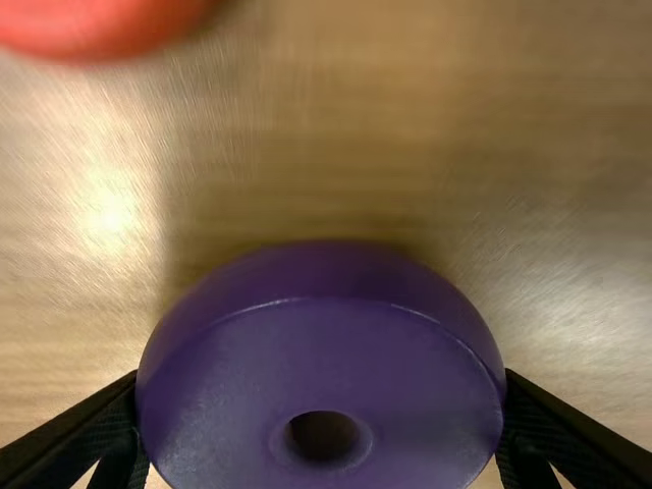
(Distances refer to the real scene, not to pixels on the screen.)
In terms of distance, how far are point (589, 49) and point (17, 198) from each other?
11.4cm

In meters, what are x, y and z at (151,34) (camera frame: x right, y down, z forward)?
(-0.023, -0.030, 0.055)

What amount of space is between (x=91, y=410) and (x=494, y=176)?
0.296 ft

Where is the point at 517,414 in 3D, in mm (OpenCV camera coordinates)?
(39, 34, 78)

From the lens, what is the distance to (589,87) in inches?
2.94

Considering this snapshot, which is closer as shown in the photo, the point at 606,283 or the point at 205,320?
the point at 205,320

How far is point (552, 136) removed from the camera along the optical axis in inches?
3.09

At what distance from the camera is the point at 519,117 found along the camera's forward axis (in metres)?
0.077

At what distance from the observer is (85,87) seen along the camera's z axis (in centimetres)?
7.1

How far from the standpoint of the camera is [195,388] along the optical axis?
75mm

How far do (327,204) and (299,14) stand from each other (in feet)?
0.115

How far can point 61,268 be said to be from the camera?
0.087m

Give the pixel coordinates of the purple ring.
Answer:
[326,358]

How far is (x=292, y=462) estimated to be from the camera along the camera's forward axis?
0.085 m

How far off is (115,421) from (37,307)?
3.6 cm

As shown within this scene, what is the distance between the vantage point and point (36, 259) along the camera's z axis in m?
0.085
